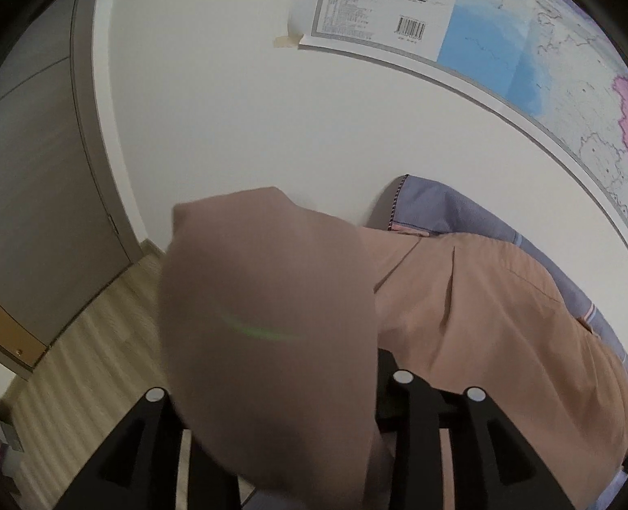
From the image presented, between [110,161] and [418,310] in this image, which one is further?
[110,161]

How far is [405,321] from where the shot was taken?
13.7 centimetres

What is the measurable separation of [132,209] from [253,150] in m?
0.766

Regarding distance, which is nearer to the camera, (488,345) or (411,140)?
(488,345)

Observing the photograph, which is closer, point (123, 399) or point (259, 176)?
point (259, 176)

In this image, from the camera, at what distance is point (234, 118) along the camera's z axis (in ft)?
1.093

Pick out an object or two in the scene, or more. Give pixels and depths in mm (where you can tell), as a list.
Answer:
- grey sliding door [31, 200]
- map [535, 49]
- purple checked bedsheet [454, 210]: 222 mm
- dusty-pink garment [495, 313]: 143 mm
- pink garment [268, 313]

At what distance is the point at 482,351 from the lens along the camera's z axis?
4.93 inches

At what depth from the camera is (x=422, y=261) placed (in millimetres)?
177

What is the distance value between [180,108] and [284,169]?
0.931ft

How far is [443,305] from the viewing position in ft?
0.479

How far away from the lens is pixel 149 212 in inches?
29.57

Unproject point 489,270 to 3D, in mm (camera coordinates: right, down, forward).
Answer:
(144, 11, 168)

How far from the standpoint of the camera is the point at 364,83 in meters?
0.213

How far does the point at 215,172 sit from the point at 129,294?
0.777m

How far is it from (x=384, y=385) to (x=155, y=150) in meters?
0.697

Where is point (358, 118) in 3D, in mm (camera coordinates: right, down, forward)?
(49, -151, 242)

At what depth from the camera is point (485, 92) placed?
15.0cm
